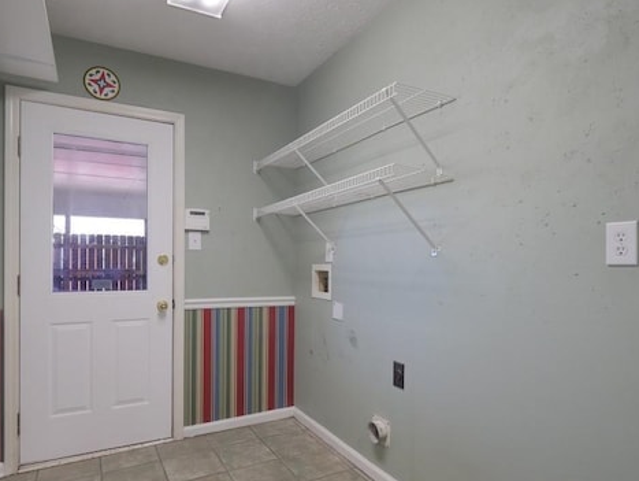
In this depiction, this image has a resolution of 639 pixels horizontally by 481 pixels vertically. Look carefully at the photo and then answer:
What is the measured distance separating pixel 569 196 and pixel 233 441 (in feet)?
7.83

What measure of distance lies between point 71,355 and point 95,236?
74 cm

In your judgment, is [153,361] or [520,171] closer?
[520,171]

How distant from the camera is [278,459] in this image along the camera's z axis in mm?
2380

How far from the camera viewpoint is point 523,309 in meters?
1.51

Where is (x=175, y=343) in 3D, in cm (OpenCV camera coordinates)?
(-97, 70, 271)

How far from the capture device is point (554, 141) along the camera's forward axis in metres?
1.44

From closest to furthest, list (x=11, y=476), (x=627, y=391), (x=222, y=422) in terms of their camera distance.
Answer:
(x=627, y=391), (x=11, y=476), (x=222, y=422)

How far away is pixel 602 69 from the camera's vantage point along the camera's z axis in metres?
1.32

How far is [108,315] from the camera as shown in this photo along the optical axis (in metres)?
2.53

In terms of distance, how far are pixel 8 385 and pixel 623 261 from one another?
2.95 meters

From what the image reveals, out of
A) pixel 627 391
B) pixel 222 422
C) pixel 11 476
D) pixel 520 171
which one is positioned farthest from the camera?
pixel 222 422

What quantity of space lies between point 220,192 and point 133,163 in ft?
1.91

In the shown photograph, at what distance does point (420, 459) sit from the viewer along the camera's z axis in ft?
6.21

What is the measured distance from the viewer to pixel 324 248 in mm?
2764

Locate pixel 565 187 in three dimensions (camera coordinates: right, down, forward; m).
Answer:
(0.82, -0.17, 1.40)

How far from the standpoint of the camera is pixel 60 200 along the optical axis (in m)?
2.47

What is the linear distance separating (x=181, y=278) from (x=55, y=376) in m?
0.92

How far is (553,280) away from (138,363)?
2.40 meters

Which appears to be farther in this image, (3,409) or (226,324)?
(226,324)

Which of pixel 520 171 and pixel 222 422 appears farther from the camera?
pixel 222 422

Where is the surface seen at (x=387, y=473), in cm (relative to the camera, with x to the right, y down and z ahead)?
(36, 124, 209)

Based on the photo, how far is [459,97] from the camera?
5.98ft
